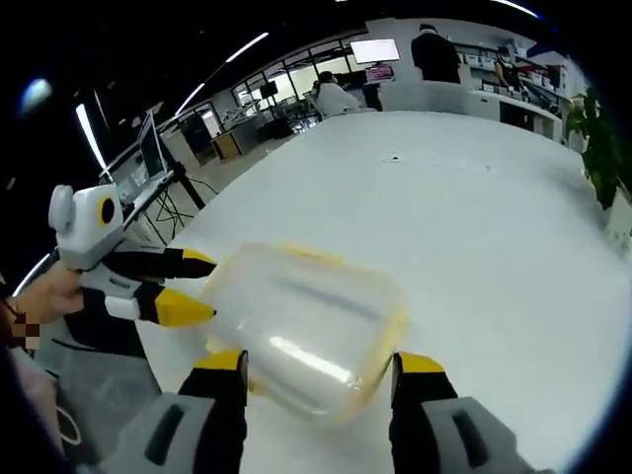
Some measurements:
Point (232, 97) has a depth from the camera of 443.1cm.
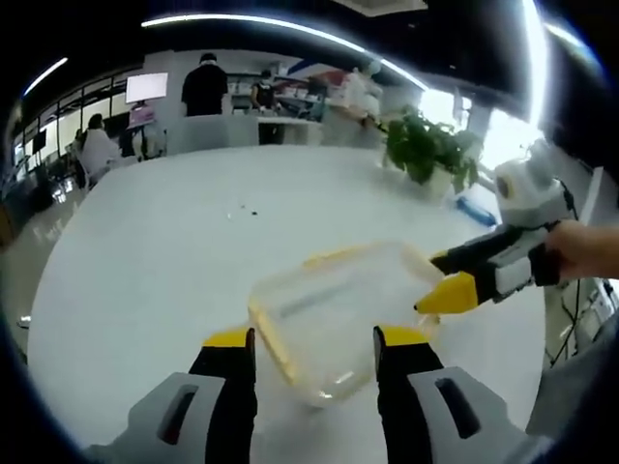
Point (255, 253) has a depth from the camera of 27.8cm.
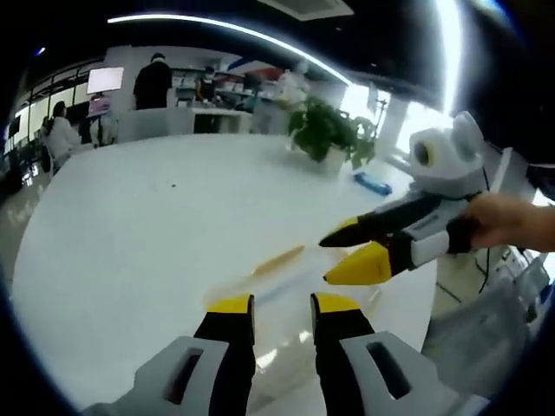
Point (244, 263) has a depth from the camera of 26.0cm.
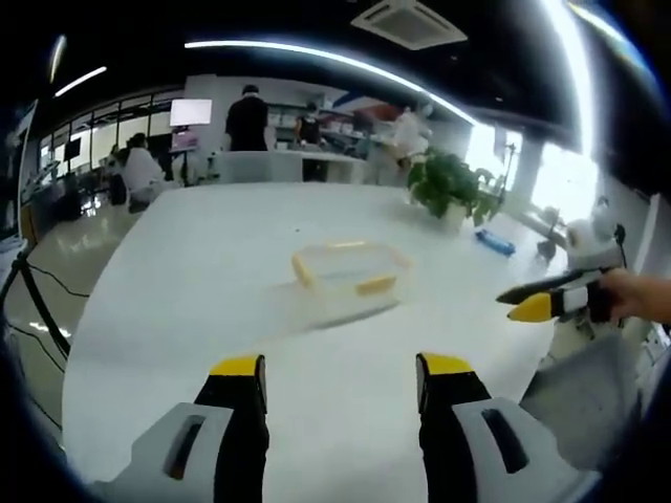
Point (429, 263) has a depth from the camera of 51.6cm.
